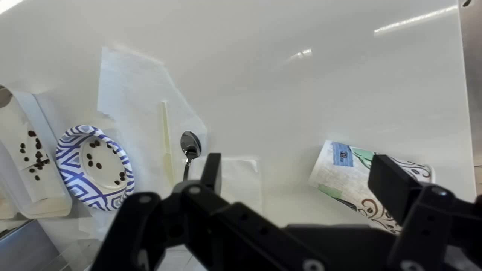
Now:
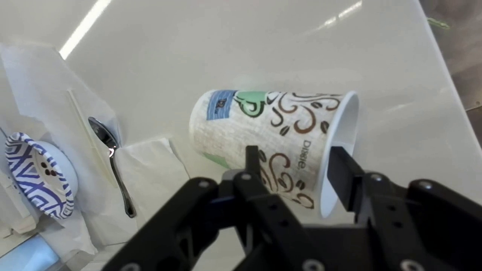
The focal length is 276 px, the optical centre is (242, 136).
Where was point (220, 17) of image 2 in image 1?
[339, 92]
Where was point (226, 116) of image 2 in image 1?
[351, 165]
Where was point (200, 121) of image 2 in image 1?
[326, 164]
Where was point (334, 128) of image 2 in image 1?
hidden
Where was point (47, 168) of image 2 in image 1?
[91, 160]
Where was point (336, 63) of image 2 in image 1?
[409, 141]
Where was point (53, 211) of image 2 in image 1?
[96, 202]
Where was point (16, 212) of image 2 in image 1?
[26, 196]
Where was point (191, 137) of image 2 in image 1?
[314, 173]
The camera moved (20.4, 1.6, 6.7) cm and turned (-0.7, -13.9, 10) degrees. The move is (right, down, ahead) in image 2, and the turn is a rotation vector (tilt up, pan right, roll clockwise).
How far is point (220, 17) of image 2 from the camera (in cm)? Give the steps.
Match in image 1: (339, 92)
Lens distortion: small
Corrected for the turn = (339, 92) rotated by (0.7, 13.9, -10) degrees = (412, 58)
Parallax in x = 412 − 220 = 192 px
Pixels from centre = 412 − 242 = 170 px
Depth = (focal length × move right − pixels from centre × move ahead) ÷ parallax = (276 × 20.4 − 170 × 6.7) ÷ 192 = (5630.4 − 1139) ÷ 192 = 4491.4 ÷ 192 = 23.4 cm
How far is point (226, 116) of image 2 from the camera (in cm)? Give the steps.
Match in image 1: (351, 165)
Lens distortion: small
Corrected for the turn = (351, 165) rotated by (0.7, 13.9, -10) degrees = (442, 137)
Parallax in x = 442 − 226 = 216 px
Pixels from centre = 442 − 242 = 200 px
Depth = (focal length × move right − pixels from centre × move ahead) ÷ parallax = (276 × 20.4 − 200 × 6.7) ÷ 216 = (5630.4 − 1340) ÷ 216 = 4290.4 ÷ 216 = 19.9 cm
